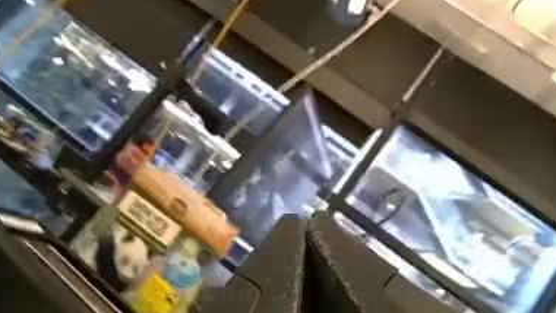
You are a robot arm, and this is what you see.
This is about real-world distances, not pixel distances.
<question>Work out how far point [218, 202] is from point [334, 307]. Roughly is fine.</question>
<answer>The distance is about 39 inches.</answer>
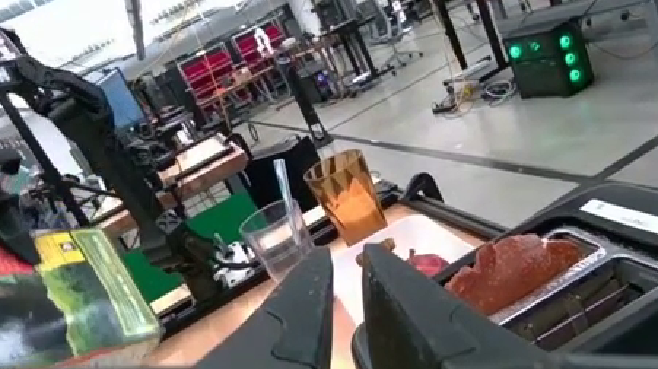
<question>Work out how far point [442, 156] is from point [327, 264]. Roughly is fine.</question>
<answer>The distance is about 146 inches.</answer>
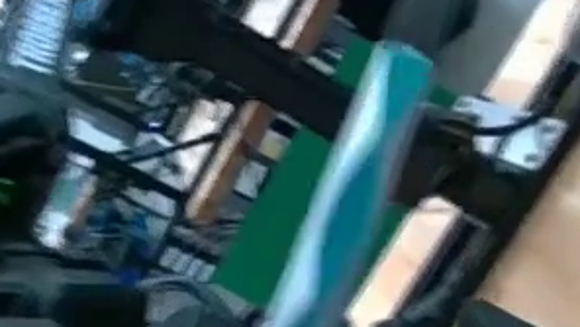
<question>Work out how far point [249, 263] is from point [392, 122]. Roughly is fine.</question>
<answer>The distance is about 78 inches.</answer>
